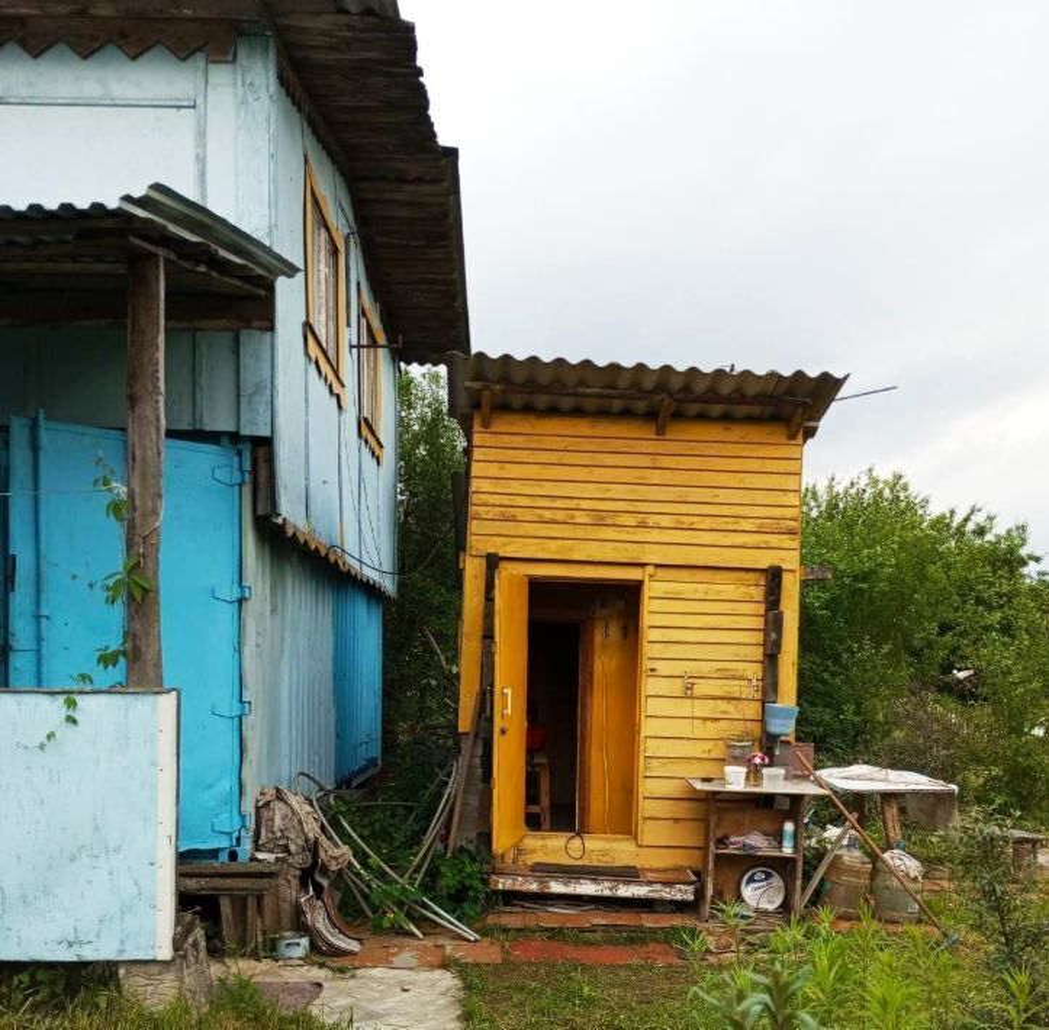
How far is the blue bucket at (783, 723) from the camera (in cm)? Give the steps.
Edges: (780, 704), (780, 738)
True span: about 25.6 cm
Apparent span = 738 - 704 = 34 px
Focal length: about 1090 px
Distance from the camera = focal length * true span / apparent span = 1090 * 25.6 / 34 = 820.7 cm
